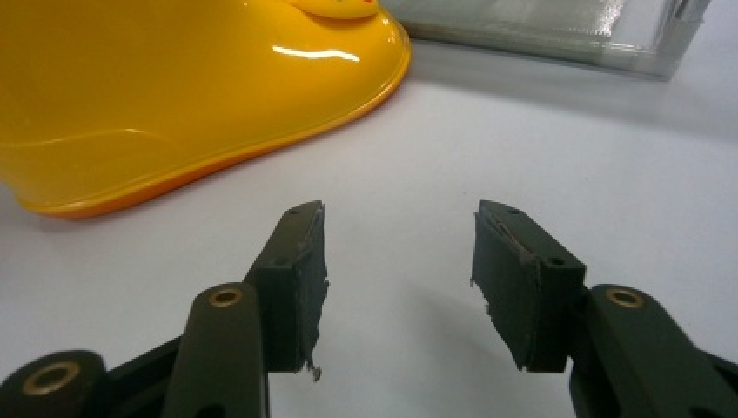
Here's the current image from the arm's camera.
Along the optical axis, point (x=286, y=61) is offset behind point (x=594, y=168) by 2.9 cm.
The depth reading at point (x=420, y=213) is 15.6 cm.
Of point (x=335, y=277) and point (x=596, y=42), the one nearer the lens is point (x=335, y=277).
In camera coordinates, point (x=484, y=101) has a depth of 19.4 cm.
